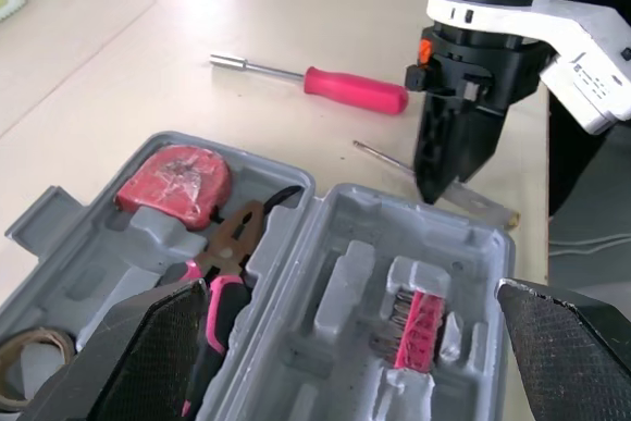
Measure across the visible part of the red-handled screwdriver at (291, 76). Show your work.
Real size ≈ 18.1 cm
Opposite edges: (210, 58), (407, 103)
Apparent size = √((407 − 210)² + (103 − 58)²) = 202 px
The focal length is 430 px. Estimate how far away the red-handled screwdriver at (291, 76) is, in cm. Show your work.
Distance from the camera = focal length × real size ÷ apparent size = 430 × 18.1 ÷ 202 = 38.5 cm
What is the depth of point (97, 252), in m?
0.251
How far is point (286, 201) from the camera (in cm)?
27.8
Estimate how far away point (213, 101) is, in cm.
35.7
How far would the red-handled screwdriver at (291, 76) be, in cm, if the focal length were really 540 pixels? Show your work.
Distance from the camera = focal length × real size ÷ apparent size = 540 × 18.1 ÷ 202 = 48.4 cm
